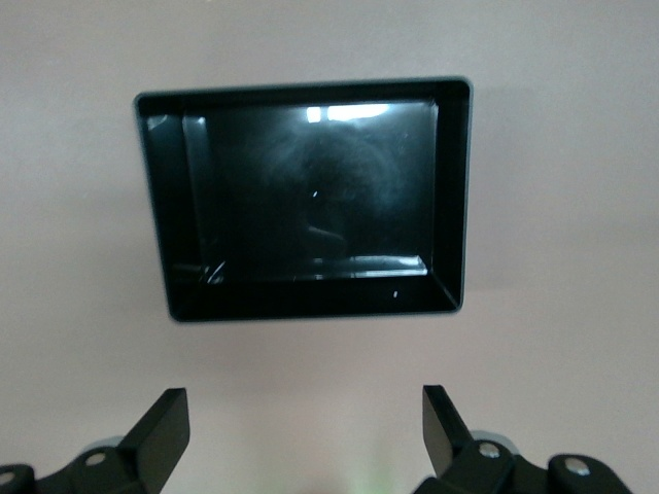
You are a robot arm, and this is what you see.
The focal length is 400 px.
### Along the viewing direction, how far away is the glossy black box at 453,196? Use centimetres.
43.5 cm

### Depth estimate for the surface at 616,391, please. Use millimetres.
569 mm

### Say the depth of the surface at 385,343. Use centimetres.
55.8 cm

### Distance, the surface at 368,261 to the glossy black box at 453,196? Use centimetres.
14.6 cm

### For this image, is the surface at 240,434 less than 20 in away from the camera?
no

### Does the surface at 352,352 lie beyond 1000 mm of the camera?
no

